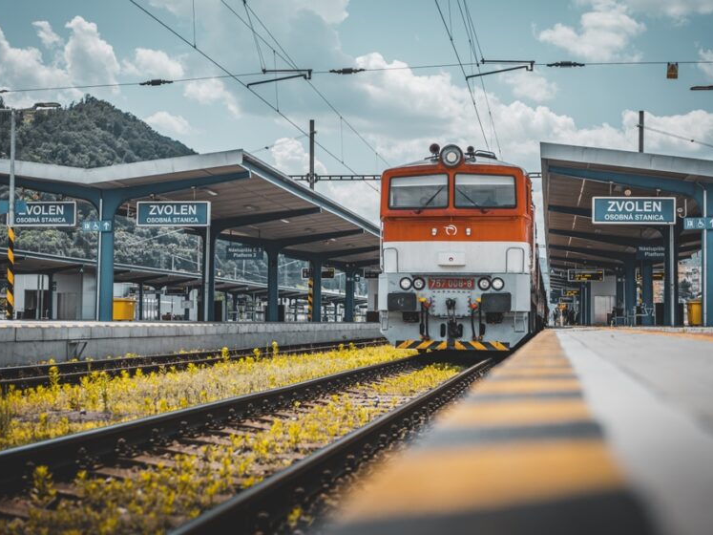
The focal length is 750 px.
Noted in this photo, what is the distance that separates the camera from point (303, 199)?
88.2 ft

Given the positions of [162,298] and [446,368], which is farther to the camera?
[162,298]

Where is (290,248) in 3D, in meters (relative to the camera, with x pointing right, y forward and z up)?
(-3.65, 41.67, 1.03)

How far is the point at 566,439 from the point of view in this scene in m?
1.03

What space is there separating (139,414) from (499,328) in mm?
7298

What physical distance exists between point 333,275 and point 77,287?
15351 mm

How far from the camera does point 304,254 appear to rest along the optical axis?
4399 cm

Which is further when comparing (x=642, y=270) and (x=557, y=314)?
(x=557, y=314)

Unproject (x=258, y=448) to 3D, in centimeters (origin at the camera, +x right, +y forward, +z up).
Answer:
(-79, 607, -146)

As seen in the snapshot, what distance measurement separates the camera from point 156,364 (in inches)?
553

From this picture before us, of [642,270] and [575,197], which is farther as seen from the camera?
[642,270]

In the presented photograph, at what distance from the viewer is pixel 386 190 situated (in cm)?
1415

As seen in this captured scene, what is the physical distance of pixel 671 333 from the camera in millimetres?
5374

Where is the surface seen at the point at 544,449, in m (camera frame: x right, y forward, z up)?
(0.25, 1.00, -0.24)

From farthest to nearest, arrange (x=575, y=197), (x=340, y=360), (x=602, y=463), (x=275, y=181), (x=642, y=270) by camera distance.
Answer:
(x=642, y=270) > (x=575, y=197) > (x=275, y=181) > (x=340, y=360) > (x=602, y=463)

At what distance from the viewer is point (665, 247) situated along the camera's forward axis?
30.8 meters

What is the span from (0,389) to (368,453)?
19.9 ft

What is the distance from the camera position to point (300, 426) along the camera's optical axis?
7.24 m

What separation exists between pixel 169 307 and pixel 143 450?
6881 centimetres

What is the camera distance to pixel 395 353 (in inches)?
777

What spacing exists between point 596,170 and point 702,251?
161 inches

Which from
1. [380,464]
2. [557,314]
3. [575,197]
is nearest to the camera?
[380,464]

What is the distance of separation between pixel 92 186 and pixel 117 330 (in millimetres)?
9456
